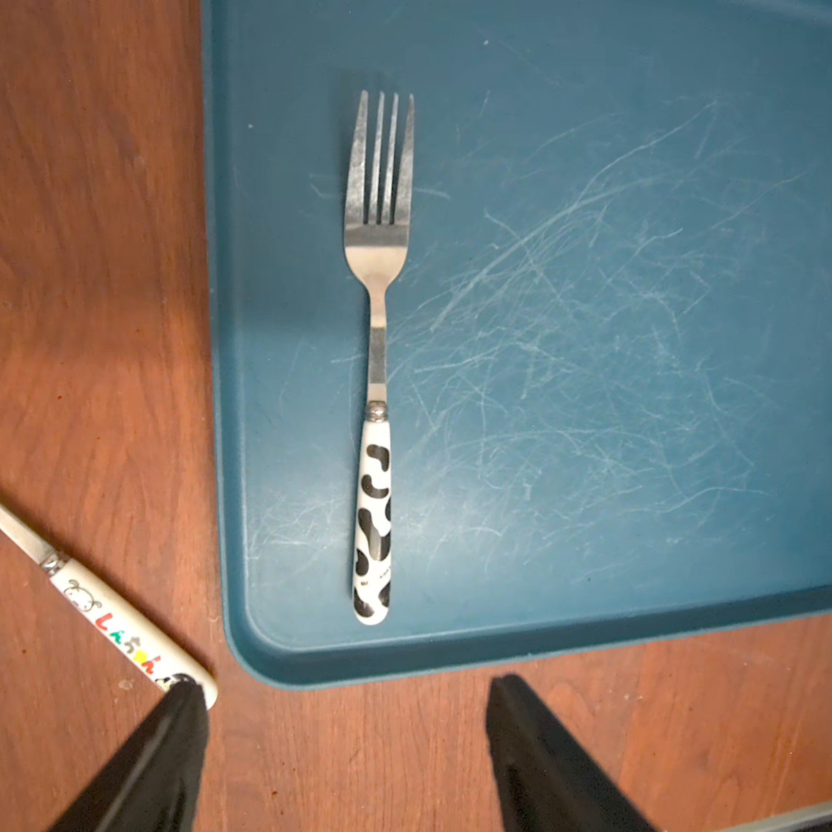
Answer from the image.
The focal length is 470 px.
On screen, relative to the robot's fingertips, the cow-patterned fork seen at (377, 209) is higher.
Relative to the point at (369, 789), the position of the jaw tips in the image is higher.
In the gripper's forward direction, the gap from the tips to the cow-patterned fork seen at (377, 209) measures 11.1 cm.
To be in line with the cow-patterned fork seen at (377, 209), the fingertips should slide 0.8 cm to the right.
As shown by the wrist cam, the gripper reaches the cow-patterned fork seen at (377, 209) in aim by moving up.
